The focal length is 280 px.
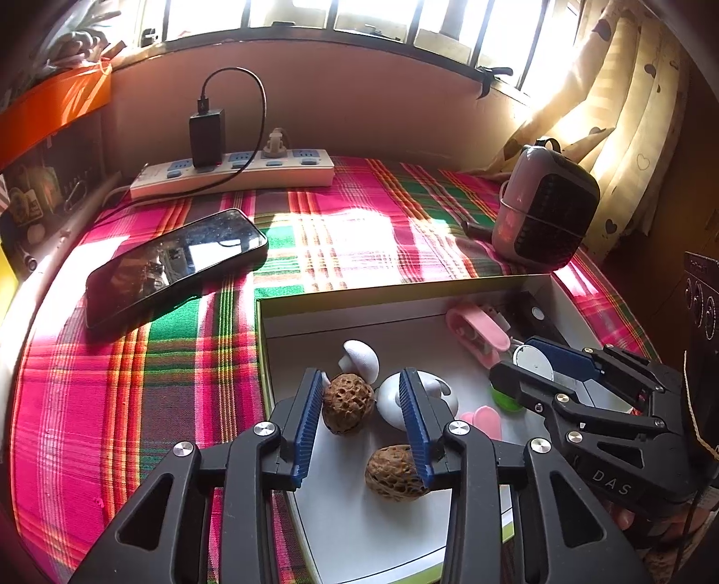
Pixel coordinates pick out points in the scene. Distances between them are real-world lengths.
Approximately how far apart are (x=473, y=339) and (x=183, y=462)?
6.86 inches

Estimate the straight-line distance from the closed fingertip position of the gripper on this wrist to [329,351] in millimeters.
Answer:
37

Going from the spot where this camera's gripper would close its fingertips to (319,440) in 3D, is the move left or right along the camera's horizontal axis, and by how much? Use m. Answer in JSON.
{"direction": "left", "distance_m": 0.020}

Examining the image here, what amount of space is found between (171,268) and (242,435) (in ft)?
0.514

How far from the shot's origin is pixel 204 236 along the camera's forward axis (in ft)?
0.650

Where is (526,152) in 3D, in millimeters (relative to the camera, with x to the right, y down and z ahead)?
(162, -148, 203)

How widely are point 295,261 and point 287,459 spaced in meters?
0.164

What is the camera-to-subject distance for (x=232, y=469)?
0.059m

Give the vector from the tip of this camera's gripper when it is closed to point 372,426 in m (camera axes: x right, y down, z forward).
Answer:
(0.007, 0.029, 0.006)

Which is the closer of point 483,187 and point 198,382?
point 198,382

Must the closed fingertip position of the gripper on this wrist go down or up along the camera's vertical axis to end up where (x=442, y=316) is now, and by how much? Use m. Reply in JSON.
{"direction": "up", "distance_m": 0.027}

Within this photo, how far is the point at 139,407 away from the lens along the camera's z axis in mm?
113

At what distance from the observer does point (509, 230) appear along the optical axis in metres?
0.245

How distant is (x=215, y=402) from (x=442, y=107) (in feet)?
1.823

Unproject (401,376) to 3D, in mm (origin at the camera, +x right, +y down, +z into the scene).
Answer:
(18, 30, 113)

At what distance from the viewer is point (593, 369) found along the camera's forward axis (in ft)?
0.418

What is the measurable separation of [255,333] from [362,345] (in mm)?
70

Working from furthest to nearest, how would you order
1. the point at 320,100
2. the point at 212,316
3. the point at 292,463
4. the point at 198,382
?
1. the point at 320,100
2. the point at 212,316
3. the point at 198,382
4. the point at 292,463

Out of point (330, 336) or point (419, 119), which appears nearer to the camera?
point (330, 336)

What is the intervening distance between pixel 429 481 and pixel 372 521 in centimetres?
6.7

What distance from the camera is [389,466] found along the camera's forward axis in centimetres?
10.0

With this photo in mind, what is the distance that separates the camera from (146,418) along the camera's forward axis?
0.364ft

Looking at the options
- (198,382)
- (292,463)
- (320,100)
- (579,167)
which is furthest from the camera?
(320,100)

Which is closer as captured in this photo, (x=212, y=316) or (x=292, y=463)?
(x=292, y=463)

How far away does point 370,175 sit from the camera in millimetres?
358

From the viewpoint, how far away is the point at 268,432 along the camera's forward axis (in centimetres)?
7.6

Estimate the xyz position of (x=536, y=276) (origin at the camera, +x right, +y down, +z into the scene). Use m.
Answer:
(0.152, -0.025, 0.203)
